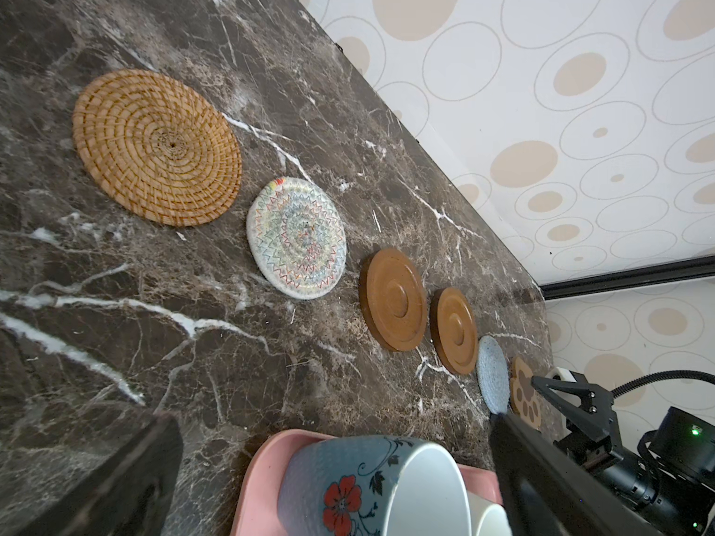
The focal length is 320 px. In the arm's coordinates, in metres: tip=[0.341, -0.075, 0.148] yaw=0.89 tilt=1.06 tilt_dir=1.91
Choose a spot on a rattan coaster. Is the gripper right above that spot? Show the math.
Rattan coaster: pixel (154, 140)
Going straight down, the gripper lands at: (171, 414)
Offset right in the image ≈ -0.041 m
Offset up in the image ≈ 0.161 m
Image right, in the arm's axes = (cos(yaw), sin(yaw)) = (cos(0.89), sin(0.89)) = (0.629, 0.777)
Image up, in the arm's axes = (-sin(yaw), cos(yaw)) = (-0.777, 0.629)
Move = offset right × image right + offset up × image up = -0.041 × (0.629, 0.777) + 0.161 × (-0.777, 0.629) = (-0.151, 0.069) m
New position = tip + move = (0.341, -0.075) + (-0.151, 0.069) = (0.190, -0.006) m
Distance to move = √((-0.151)² + 0.069²) = 0.166 m
Lined up (within 0.02 m)? 0.166 ≥ 0.02, so no
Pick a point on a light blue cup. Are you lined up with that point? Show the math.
Light blue cup: pixel (361, 486)
Going straight down, the gripper lands at: (171, 414)
Offset right in the image ≈ 0.068 m
Offset up in the image ≈ -0.031 m
Image right, in the arm's axes = (cos(yaw), sin(yaw)) = (cos(0.89), sin(0.89)) = (0.629, 0.777)
Image up, in the arm's axes = (-sin(yaw), cos(yaw)) = (-0.777, 0.629)
Move = offset right × image right + offset up × image up = 0.068 × (0.629, 0.777) + (-0.031) × (-0.777, 0.629) = (0.067, 0.033) m
New position = tip + move = (0.341, -0.075) + (0.067, 0.033) = (0.408, -0.042) m
Distance to move = √(0.067² + 0.033²) = 0.075 m
Lined up (within 0.02 m)? 0.075 ≥ 0.02, so no
